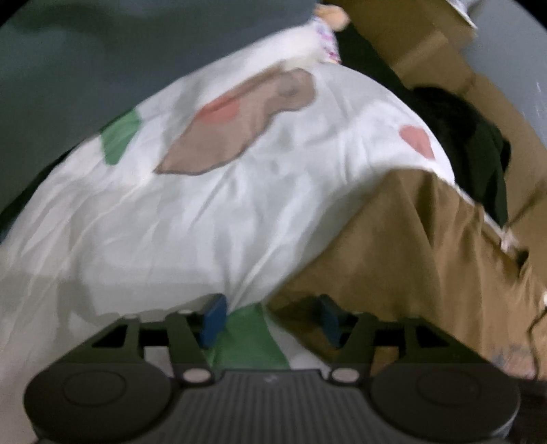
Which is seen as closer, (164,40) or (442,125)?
(164,40)

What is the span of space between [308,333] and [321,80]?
0.235m

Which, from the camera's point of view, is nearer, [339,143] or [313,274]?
[313,274]

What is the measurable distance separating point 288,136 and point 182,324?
0.548ft

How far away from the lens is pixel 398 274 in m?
0.168

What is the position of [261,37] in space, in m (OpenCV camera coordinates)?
(-0.010, -0.188, 0.179)

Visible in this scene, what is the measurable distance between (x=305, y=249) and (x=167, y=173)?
120 mm

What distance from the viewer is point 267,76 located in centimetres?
19.8

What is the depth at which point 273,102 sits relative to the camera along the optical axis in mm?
195

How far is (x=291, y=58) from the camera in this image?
0.212 m

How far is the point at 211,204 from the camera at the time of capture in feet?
0.588

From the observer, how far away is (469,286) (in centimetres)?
20.9

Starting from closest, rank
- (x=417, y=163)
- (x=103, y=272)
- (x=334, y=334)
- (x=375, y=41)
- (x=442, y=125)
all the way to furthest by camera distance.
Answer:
(x=334, y=334)
(x=103, y=272)
(x=417, y=163)
(x=442, y=125)
(x=375, y=41)

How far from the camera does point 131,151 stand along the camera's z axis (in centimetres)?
16.8

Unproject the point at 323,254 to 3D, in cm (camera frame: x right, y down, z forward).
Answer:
(3.5, 1.1, 17.0)

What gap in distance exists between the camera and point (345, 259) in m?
0.171

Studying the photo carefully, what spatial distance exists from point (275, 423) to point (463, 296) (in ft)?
0.815

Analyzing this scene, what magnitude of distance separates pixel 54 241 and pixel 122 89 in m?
0.119

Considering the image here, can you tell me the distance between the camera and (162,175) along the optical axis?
0.583 ft

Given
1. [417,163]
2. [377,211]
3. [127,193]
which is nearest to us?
[127,193]

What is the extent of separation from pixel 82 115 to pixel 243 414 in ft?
0.640

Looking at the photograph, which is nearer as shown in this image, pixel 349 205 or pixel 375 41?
pixel 349 205

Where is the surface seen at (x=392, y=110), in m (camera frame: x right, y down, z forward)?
(0.140, -0.150, 0.242)
